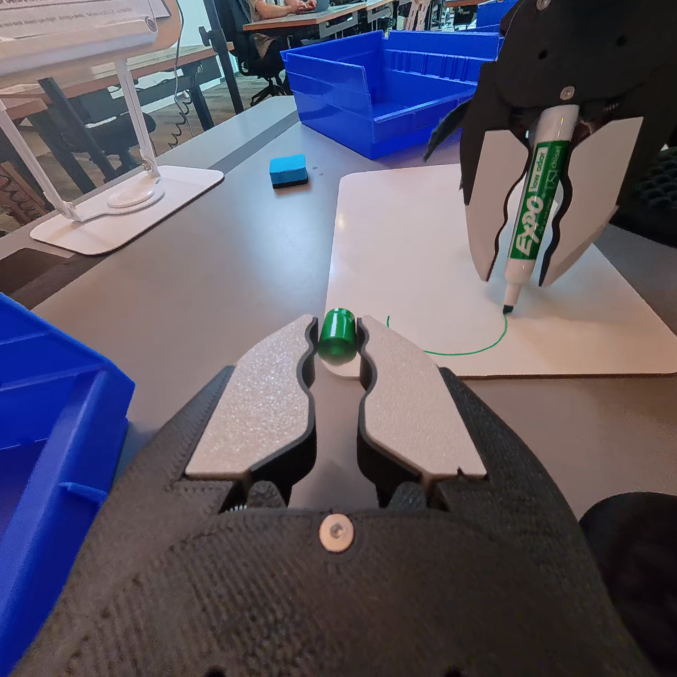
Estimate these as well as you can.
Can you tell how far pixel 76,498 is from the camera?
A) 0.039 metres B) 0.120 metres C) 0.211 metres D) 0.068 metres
B) 0.120 metres

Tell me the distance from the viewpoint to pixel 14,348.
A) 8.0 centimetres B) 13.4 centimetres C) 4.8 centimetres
B) 13.4 centimetres

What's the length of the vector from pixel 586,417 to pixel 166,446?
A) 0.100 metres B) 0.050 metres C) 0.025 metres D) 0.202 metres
D) 0.202 metres

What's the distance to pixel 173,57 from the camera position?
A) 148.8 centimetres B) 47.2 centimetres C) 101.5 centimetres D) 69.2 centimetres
A) 148.8 centimetres

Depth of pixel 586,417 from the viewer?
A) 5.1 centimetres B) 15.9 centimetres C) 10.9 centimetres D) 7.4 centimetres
B) 15.9 centimetres

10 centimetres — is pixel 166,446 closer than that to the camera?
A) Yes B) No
A) Yes

